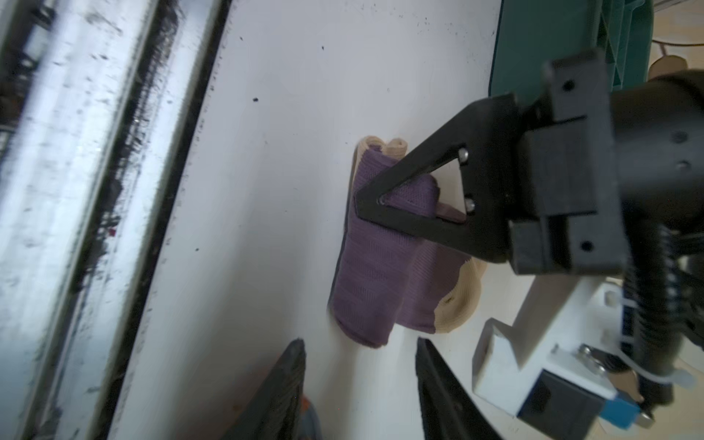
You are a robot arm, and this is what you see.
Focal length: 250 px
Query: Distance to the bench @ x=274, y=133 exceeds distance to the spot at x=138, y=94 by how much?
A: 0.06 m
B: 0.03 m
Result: B
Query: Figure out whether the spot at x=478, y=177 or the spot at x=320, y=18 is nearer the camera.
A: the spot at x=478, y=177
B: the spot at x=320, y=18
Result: A
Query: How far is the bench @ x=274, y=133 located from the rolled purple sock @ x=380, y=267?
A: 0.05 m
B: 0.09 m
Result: B
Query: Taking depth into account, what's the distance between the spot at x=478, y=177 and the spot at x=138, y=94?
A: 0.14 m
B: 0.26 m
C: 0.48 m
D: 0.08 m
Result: A
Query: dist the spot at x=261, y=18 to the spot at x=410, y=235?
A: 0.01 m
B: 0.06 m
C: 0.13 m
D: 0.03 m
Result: C
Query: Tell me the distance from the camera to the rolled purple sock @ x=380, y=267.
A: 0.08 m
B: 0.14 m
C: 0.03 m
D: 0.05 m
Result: B
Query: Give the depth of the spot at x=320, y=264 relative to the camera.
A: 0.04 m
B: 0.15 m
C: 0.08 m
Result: B
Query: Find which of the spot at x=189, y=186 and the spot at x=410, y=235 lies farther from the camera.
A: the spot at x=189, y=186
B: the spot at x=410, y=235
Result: B
